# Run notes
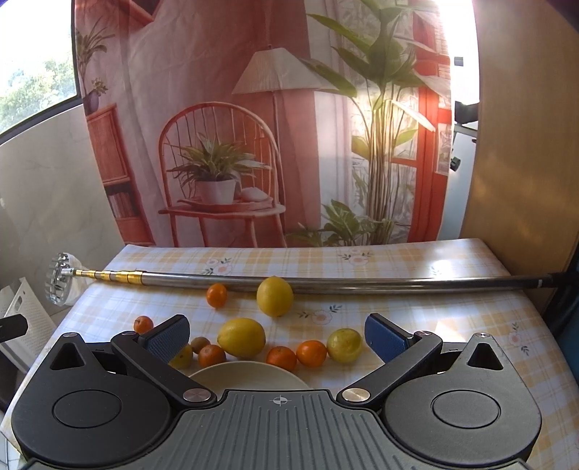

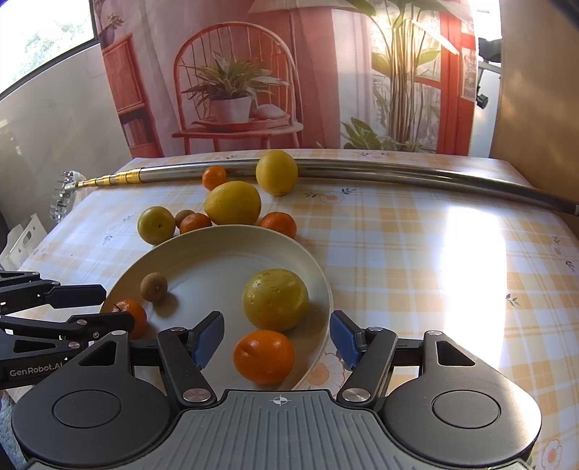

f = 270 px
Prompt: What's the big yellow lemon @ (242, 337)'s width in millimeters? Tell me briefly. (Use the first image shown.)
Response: Close to 62 millimetres.

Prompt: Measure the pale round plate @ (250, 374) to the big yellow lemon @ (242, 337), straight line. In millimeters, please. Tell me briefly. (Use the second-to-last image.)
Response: It comes to 49 millimetres.

